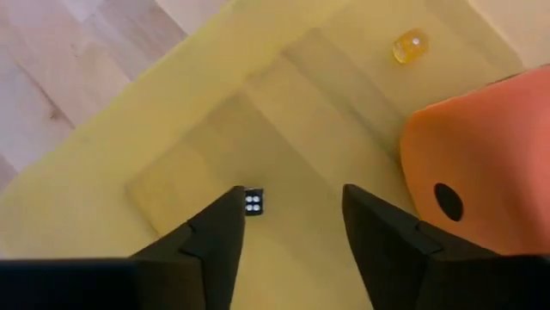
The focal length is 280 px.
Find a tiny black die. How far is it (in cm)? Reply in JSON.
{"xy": [253, 204], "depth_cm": 15.7}
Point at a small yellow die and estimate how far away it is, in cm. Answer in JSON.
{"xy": [409, 46], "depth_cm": 15.6}
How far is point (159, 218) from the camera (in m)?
0.17
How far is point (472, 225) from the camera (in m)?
0.11
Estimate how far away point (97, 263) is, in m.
0.04
